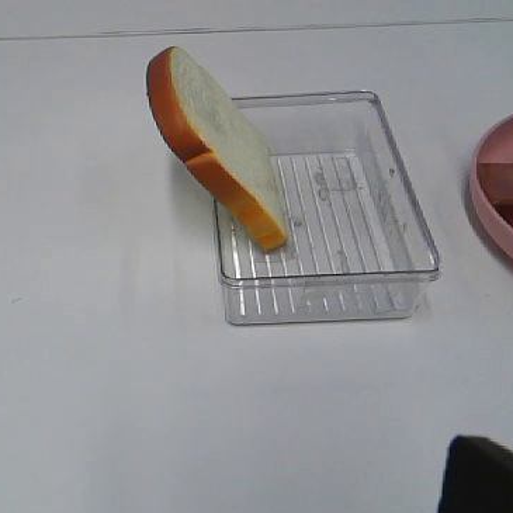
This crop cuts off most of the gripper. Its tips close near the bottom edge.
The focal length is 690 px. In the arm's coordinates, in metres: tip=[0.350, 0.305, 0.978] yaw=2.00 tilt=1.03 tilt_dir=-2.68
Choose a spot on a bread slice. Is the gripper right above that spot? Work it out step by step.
Bread slice: at (200, 122)
Going straight down, the gripper lands: below the image
Gap right in the image ≈ 0.021 m
Gap up in the image ≈ 0.308 m
Image right, in the arm's axes = (cos(yaw), sin(yaw)) = (cos(2.00), sin(2.00)) = (-0.416, 0.909)
Image up, in the arm's axes = (-sin(yaw), cos(yaw)) = (-0.909, -0.416)
Move = gap right × image right + gap up × image up = 0.021 × (-0.416, 0.909) + 0.308 × (-0.909, -0.416) = (-0.289, -0.109) m
Target = tip + move = (0.350, 0.305) + (-0.289, -0.109) = (0.061, 0.196) m
Distance to move = √((-0.289)² + (-0.109)²) = 0.309 m
Lined up (within 0.02 m)? 0.309 ≥ 0.02, so no
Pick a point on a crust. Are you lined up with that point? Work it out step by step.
Crust: at (269, 232)
Going straight down, the gripper lands: below the image
Gap right in the image ≈ 0.069 m
Gap up in the image ≈ 0.284 m
Image right, in the arm's axes = (cos(yaw), sin(yaw)) = (cos(2.00), sin(2.00)) = (-0.416, 0.909)
Image up, in the arm's axes = (-sin(yaw), cos(yaw)) = (-0.909, -0.416)
Move = gap right × image right + gap up × image up = 0.069 × (-0.416, 0.909) + 0.284 × (-0.909, -0.416) = (-0.287, -0.055) m
Target = tip + move = (0.350, 0.305) + (-0.287, -0.055) = (0.063, 0.250) m
Distance to move = √((-0.287)² + (-0.055)²) = 0.292 m
Lined up (within 0.02 m)? 0.292 ≥ 0.02, so no
